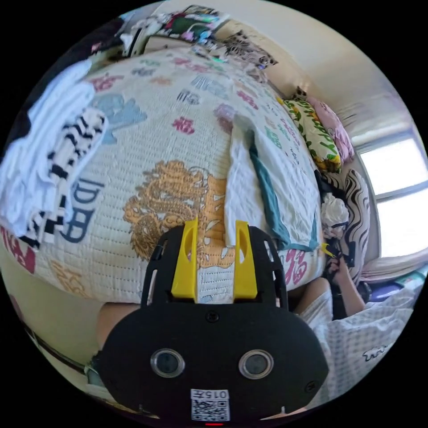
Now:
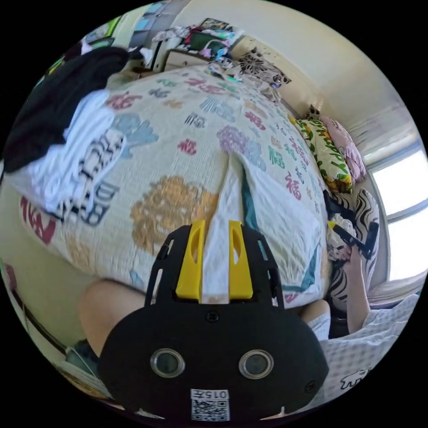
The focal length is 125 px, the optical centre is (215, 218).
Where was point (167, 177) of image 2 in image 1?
[164, 162]
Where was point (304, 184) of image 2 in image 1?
[299, 164]
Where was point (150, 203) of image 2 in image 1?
[147, 198]
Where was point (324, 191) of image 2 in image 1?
[315, 170]
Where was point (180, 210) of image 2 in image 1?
[186, 202]
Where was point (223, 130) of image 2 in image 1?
[219, 108]
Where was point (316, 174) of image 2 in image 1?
[307, 154]
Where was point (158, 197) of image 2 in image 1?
[156, 188]
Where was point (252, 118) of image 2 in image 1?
[244, 97]
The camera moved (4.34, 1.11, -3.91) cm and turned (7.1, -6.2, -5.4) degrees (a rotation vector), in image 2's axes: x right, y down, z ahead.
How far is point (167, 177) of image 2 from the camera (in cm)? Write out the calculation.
In image 1: (164, 162)
Lens distortion: too large to triangulate
Depth ≈ 23.0 cm
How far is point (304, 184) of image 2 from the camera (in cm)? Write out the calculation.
In image 1: (299, 164)
Lens distortion: too large to triangulate
Depth ≈ 51.3 cm
